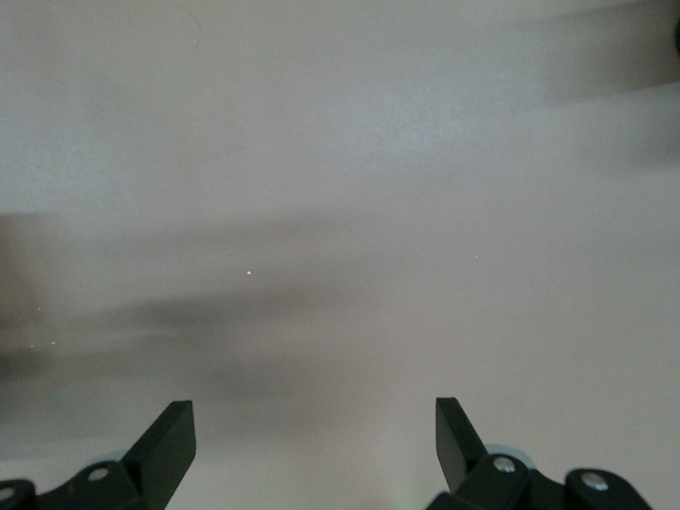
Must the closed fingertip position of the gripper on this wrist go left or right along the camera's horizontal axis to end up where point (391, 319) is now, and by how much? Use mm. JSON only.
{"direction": "right", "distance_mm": 78}

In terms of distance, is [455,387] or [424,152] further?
[455,387]

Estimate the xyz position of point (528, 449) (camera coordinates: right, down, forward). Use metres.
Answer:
(0.278, 0.289, 0.610)

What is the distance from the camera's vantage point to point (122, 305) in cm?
57.9

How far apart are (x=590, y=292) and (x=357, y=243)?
12.72 inches

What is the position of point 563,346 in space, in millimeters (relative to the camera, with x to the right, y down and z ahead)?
(310, 127, 572)

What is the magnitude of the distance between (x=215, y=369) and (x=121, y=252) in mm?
210

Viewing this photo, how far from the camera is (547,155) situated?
1.695 feet

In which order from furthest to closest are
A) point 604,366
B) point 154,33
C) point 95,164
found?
point 604,366
point 95,164
point 154,33

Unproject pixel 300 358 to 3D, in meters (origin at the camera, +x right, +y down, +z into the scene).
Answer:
(-0.061, 0.146, 0.588)

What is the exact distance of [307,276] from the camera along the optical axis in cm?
56.2

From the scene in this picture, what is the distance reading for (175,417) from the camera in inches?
5.70

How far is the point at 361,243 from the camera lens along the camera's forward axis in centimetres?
54.9

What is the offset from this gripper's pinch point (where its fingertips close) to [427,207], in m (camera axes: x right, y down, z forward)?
(0.121, -0.124, 0.372)

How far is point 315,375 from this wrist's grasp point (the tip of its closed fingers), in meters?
0.445

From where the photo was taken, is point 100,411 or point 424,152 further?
point 100,411

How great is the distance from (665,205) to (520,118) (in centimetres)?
22.4

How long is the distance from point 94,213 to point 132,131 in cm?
12.4

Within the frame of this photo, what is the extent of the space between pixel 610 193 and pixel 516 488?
541 millimetres

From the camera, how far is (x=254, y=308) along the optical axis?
0.574 m

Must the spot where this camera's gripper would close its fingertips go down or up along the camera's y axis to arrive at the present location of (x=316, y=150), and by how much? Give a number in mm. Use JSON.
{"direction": "up", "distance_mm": 195}

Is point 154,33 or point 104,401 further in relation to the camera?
point 104,401

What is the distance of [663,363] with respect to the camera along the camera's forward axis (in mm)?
573

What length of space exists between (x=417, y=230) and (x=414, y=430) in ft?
0.988

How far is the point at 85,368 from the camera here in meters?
0.602

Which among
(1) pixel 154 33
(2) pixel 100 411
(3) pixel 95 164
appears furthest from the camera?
(2) pixel 100 411

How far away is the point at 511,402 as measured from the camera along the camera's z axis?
594mm
